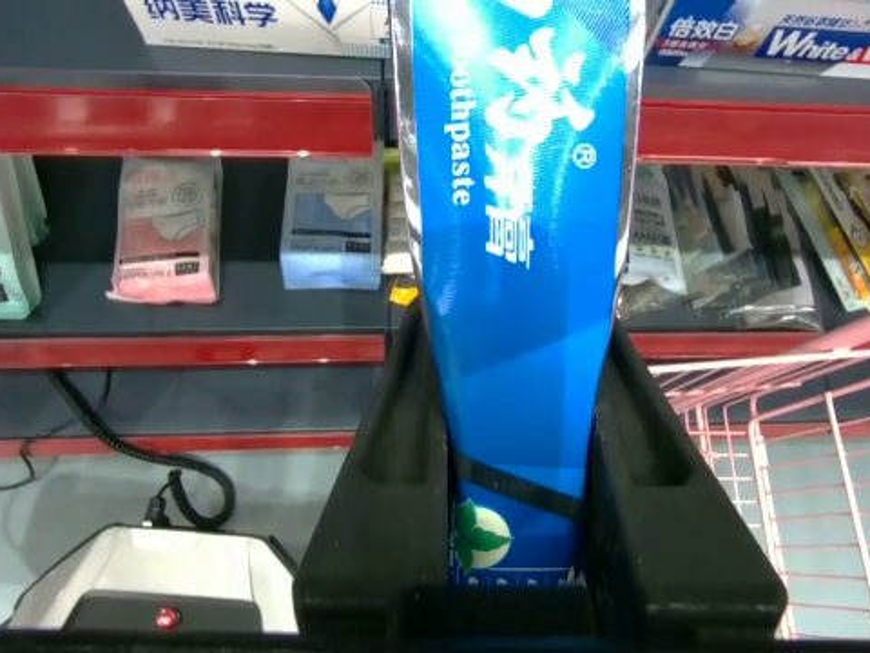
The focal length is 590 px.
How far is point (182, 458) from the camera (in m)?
1.088
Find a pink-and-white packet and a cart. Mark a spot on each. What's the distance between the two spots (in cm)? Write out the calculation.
Pink-and-white packet: pixel (169, 189), depth ≈ 72.0 cm
Cart: pixel (838, 526), depth ≈ 118.6 cm
Gap in the image plane ≈ 125.7 cm
Depth gap = 118.6 − 72.0 = 46.6 cm
Distance = √(gap in the image plane² + depth gap²) = √(125.7² + 46.6²) = 134.1 cm
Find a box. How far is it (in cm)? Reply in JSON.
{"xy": [338, 28], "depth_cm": 31.9}
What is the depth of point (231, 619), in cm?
90.4
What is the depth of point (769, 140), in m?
0.372
